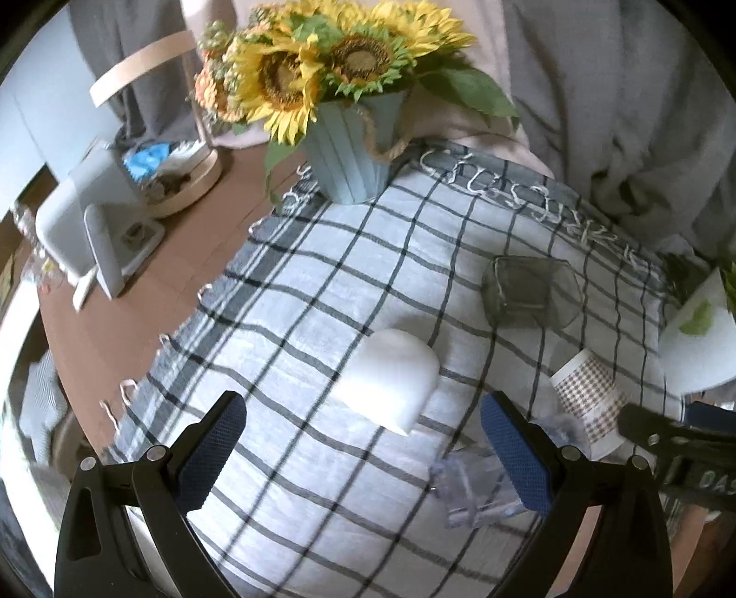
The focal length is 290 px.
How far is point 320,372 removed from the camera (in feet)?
0.824

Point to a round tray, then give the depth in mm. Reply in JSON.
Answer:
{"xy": [180, 178], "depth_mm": 384}

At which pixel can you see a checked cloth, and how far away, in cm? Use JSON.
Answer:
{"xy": [319, 285], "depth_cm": 30.0}

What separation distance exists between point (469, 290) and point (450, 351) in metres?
0.075

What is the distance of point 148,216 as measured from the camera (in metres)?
0.385

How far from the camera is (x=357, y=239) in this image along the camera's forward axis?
13.12 inches

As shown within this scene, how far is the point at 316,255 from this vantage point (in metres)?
0.322

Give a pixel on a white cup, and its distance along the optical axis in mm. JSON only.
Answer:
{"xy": [390, 379], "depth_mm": 187}

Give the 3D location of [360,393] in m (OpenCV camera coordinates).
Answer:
(-0.005, 0.062, 0.182)

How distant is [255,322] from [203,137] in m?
0.452

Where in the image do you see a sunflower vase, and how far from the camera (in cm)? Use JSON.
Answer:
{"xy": [352, 159], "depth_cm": 29.4}

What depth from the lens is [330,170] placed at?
0.316 metres

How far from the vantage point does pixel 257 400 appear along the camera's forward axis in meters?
0.238

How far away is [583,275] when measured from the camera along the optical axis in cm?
30.1

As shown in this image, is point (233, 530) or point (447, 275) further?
point (447, 275)

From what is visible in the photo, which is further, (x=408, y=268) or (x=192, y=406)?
(x=408, y=268)

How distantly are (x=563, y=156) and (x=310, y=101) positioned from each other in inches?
14.40

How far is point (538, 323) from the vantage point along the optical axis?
26.8 cm

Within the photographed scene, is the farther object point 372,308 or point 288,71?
point 372,308

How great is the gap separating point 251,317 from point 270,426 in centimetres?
11.5

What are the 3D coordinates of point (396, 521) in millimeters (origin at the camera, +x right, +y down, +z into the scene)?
(25, 182, 182)
